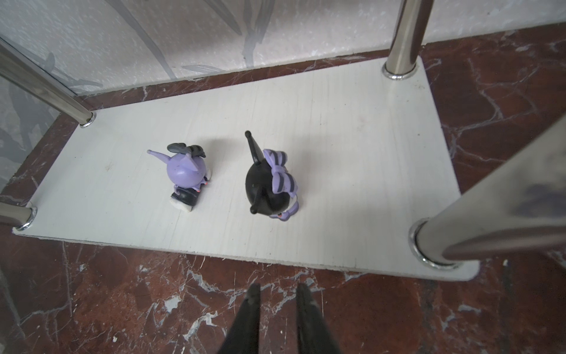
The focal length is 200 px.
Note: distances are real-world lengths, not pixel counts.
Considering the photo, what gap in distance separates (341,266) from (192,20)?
17.26 inches

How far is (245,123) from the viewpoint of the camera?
228 mm

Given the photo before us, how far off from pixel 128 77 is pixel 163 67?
0.12 m

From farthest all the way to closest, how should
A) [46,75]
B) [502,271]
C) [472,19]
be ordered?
[46,75] > [472,19] > [502,271]

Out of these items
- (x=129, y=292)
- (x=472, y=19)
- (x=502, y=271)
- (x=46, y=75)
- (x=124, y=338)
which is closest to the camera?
(x=502, y=271)

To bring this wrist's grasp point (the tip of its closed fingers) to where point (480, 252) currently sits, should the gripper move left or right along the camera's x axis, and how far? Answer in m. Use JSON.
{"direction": "right", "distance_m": 0.084}

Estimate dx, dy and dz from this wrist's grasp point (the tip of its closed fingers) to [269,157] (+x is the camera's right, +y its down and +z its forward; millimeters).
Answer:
(-5, -63, 29)

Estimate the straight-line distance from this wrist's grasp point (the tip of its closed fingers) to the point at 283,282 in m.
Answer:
0.12

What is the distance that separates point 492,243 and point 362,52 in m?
0.32

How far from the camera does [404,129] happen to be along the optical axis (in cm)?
17.0

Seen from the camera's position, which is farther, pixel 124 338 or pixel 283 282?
pixel 124 338

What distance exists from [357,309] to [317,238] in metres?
0.09

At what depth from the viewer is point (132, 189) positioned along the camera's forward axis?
9.22 inches

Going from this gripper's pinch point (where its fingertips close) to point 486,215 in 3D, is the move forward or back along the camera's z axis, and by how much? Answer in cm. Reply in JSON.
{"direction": "back", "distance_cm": 1.8}

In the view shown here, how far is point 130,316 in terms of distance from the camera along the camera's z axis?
0.780 feet

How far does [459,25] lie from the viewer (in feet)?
0.96

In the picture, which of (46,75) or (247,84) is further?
(46,75)

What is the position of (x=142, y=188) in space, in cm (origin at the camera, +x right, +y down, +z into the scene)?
(-15.4, 1.0, 23.0)

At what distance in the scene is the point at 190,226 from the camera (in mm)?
190

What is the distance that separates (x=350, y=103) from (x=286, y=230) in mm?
132

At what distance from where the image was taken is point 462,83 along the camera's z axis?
24.4 cm

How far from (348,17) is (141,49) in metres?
0.42

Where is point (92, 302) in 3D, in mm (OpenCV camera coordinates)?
(-242, 151, 261)

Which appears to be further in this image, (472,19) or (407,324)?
(472,19)

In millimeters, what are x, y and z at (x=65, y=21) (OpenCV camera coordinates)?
(-434, -301, 408)

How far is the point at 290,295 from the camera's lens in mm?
201

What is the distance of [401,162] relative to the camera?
0.522ft
